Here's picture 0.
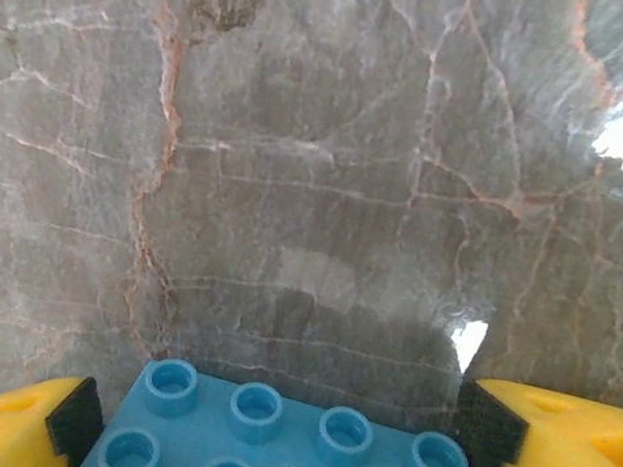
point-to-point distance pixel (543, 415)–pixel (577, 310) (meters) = 0.016
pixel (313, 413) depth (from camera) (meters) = 0.094
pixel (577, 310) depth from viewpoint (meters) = 0.080
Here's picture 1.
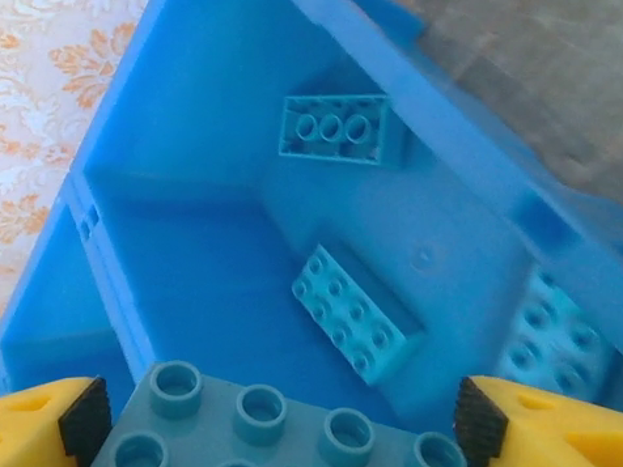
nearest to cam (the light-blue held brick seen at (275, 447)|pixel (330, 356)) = light-blue held brick seen at (275, 447)
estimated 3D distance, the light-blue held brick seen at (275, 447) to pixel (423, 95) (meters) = 0.085
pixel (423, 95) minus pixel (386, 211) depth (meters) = -0.133
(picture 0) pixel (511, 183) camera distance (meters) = 0.073
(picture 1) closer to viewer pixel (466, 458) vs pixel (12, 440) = pixel (12, 440)
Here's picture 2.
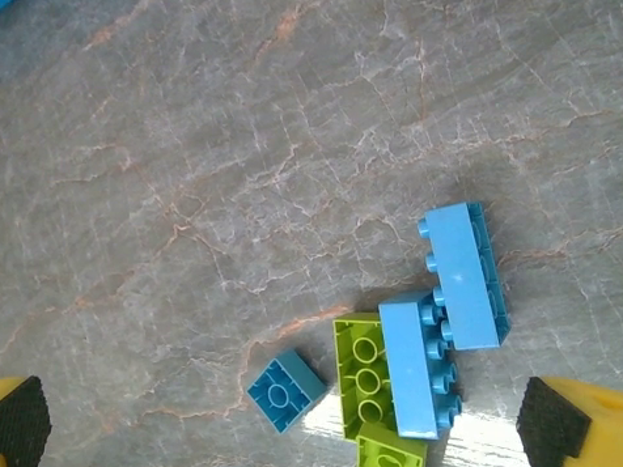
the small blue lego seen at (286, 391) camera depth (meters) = 0.289
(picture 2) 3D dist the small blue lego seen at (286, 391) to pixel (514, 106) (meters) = 0.190
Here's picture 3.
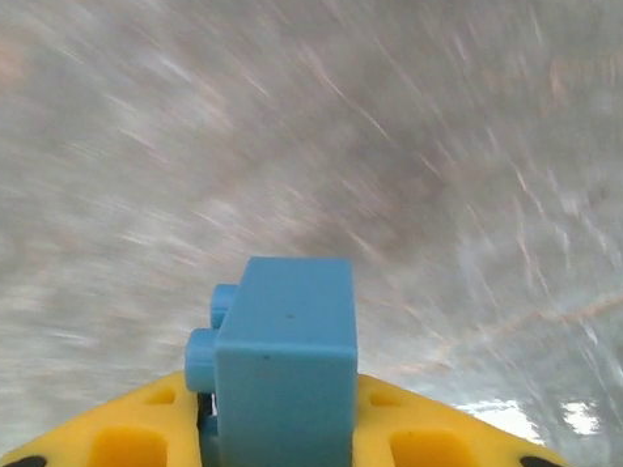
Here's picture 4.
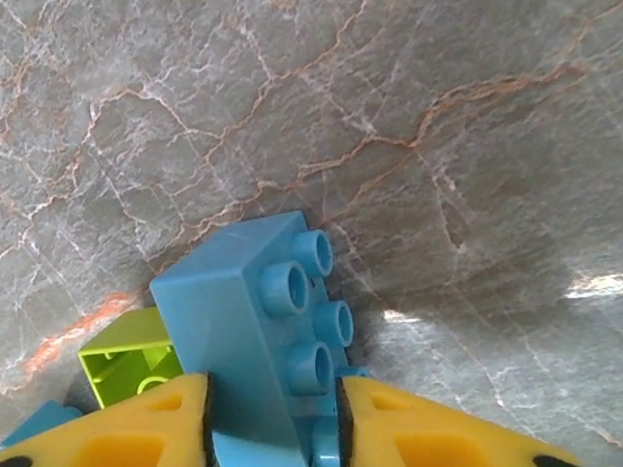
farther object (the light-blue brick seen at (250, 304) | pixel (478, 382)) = pixel (478, 382)
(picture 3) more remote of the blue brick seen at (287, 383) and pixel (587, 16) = pixel (587, 16)
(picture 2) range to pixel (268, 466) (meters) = 0.326
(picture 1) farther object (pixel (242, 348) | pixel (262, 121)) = pixel (262, 121)
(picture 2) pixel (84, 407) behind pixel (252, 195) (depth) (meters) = 0.095
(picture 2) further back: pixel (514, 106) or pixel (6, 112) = pixel (6, 112)
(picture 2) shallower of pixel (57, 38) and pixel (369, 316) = pixel (369, 316)
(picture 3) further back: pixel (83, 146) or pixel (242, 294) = pixel (83, 146)
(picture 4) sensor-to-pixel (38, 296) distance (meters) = 0.140
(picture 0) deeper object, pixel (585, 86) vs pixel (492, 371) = pixel (492, 371)
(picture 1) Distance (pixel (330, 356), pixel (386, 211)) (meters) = 0.076
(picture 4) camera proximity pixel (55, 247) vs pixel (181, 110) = pixel (181, 110)
